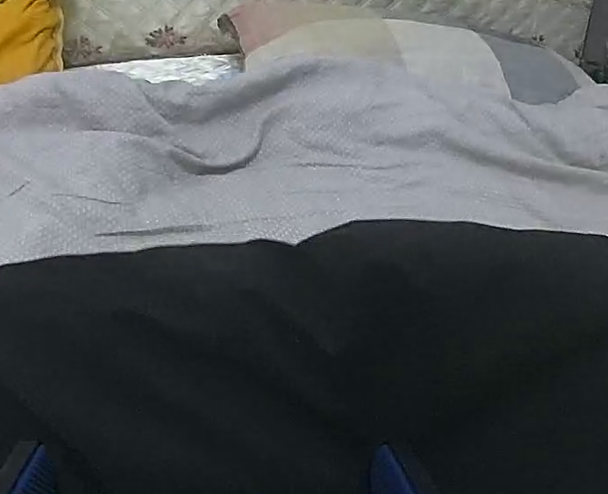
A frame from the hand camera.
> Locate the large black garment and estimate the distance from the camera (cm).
(x=305, y=360), 13.5cm
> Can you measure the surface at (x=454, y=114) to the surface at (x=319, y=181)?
19.5cm or so.
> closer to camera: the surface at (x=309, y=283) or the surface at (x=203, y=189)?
The surface at (x=309, y=283) is in front.
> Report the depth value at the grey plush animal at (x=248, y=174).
This image doesn't seem to have a grey plush animal in it.
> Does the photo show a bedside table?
no
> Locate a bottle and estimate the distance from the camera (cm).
I can't spot any bottle.
